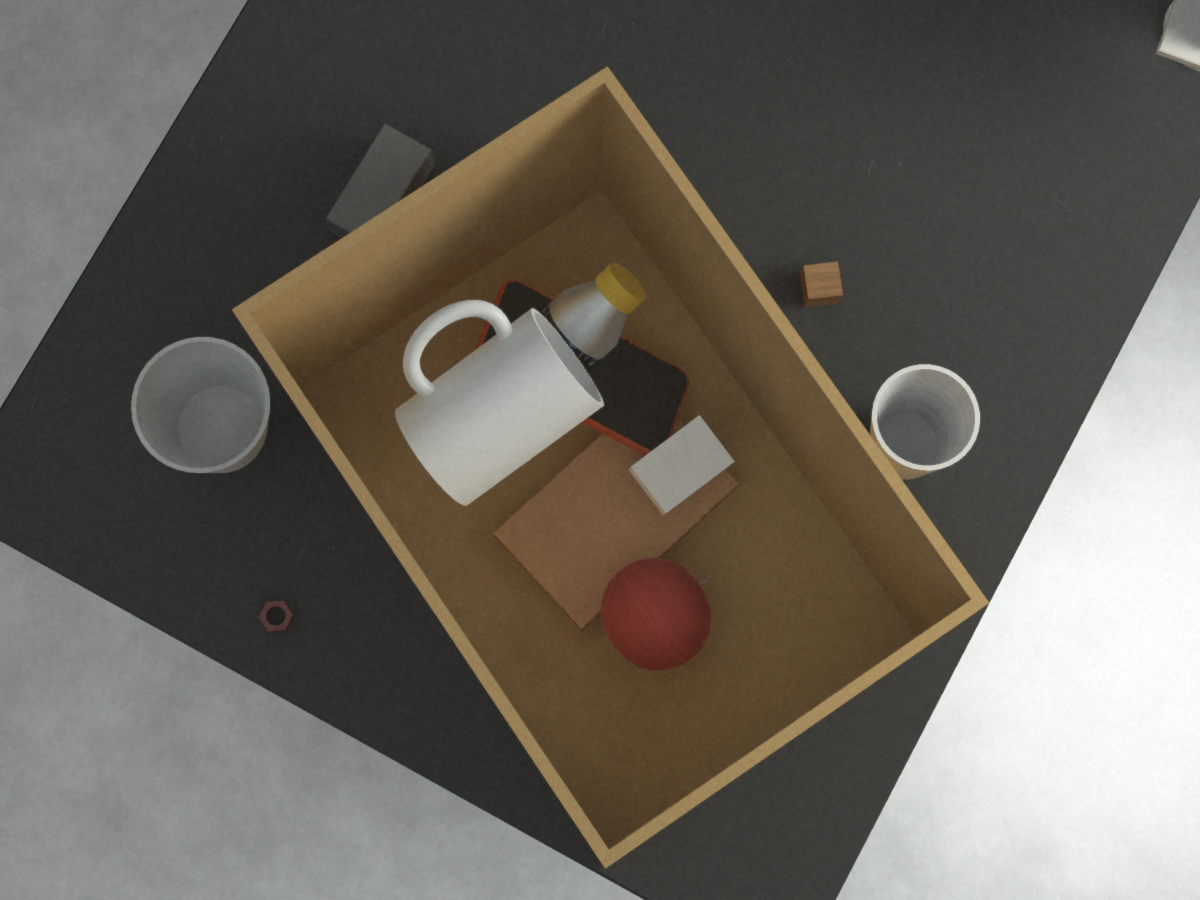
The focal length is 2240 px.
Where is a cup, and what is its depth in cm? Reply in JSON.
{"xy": [202, 406], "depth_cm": 149.3}
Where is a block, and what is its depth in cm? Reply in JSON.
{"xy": [821, 284], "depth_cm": 149.0}
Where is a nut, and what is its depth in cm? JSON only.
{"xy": [266, 613], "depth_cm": 146.3}
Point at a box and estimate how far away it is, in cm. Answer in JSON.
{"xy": [380, 180], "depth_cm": 148.9}
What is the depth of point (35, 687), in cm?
218.8
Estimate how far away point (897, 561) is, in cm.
137.8
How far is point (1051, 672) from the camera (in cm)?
219.6
